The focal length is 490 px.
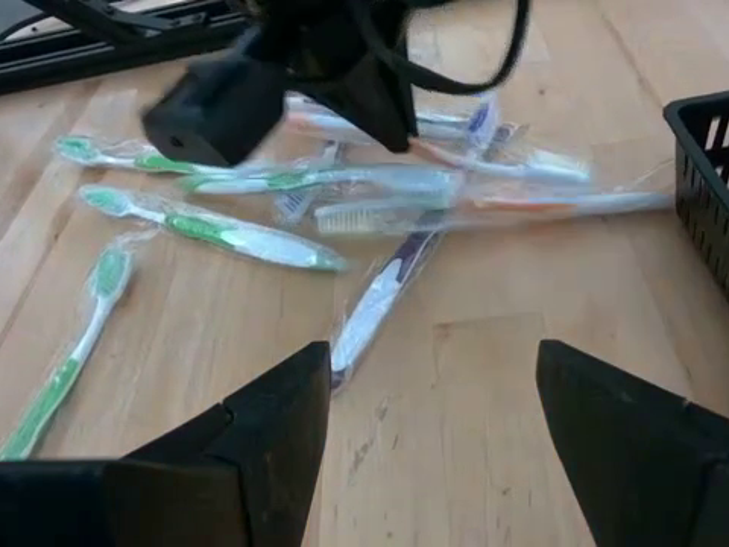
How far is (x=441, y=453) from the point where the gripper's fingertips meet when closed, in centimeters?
8.8

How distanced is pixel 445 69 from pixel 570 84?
0.085 m

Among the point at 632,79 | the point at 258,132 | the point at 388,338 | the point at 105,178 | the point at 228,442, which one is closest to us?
the point at 228,442

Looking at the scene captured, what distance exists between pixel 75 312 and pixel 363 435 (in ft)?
0.597

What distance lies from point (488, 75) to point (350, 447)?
25.6cm

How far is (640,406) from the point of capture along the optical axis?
7.1 cm

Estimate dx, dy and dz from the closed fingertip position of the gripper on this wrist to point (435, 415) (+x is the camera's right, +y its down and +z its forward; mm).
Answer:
(13, 36, 82)

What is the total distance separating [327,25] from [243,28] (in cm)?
27.2

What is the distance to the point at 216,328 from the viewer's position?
0.243m

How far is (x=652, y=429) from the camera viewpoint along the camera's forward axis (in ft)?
0.214

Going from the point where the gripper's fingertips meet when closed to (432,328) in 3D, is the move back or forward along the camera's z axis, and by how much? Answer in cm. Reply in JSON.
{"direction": "forward", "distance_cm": 10.6}

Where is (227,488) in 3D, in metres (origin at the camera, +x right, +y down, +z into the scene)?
(-0.015, 0.024, 0.054)

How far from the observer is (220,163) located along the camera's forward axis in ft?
0.571

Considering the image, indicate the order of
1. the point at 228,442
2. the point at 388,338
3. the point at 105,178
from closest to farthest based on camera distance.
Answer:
the point at 228,442
the point at 388,338
the point at 105,178

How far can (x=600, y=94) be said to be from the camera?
28.7 cm

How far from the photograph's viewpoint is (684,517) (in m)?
0.060

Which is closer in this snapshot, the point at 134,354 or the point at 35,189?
the point at 134,354

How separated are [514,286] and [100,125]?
1.167ft

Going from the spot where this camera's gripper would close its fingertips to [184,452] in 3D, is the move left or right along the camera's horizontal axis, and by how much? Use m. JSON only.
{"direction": "left", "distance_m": 0.037}

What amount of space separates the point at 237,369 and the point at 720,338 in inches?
7.91

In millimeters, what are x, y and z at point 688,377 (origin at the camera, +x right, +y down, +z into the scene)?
(121, 39, 176)

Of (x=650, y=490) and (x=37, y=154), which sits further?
(x=37, y=154)

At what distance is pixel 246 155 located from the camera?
174 mm

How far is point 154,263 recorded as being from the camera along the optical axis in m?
0.282

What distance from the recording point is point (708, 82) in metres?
0.272

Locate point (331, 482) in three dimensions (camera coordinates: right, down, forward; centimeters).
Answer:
(-1.2, 7.8, 18.4)

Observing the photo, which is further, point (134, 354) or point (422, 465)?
point (134, 354)
